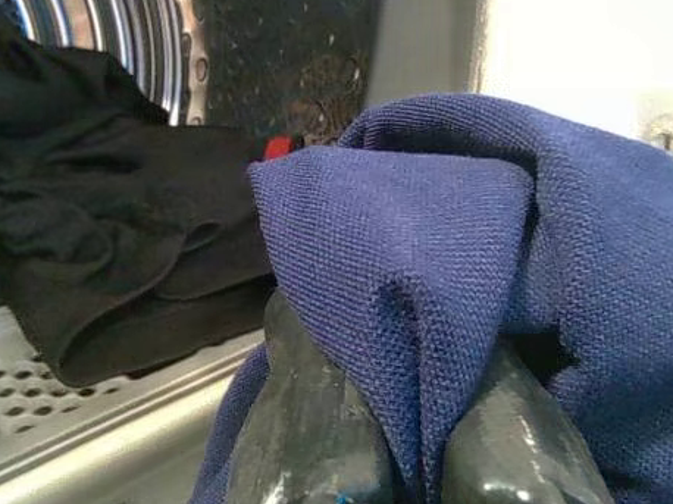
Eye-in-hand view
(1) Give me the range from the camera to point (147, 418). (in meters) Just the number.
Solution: 0.173
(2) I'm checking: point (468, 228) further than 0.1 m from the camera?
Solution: no
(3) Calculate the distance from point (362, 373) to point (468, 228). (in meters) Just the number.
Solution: 0.023
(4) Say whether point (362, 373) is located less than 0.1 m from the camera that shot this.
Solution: yes
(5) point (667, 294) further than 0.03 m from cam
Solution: yes
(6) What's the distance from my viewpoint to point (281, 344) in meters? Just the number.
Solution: 0.073
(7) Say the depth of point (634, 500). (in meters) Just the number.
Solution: 0.080
